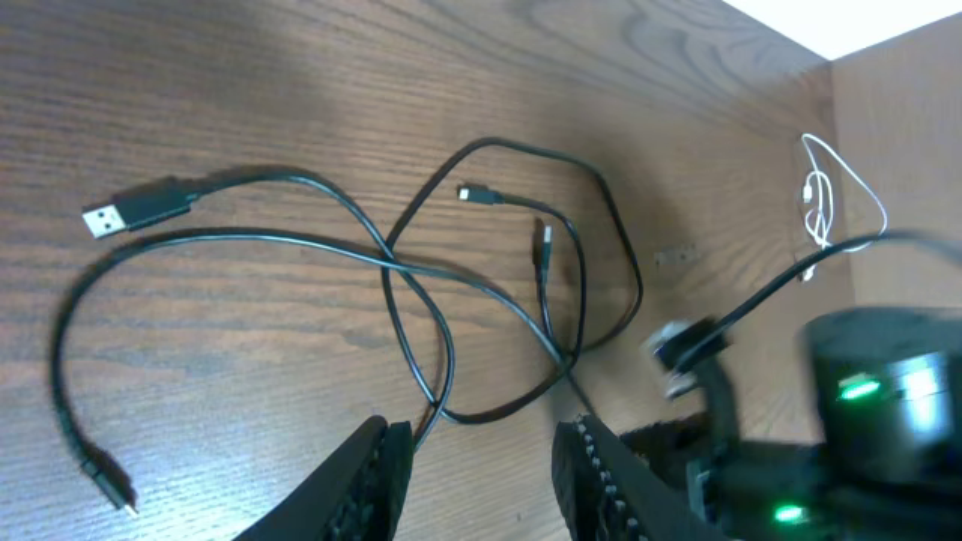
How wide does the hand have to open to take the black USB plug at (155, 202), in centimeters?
Around 2.0 centimeters, I'd say.
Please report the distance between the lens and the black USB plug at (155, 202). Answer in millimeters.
The camera is 228 millimeters from the black USB plug at (155, 202).
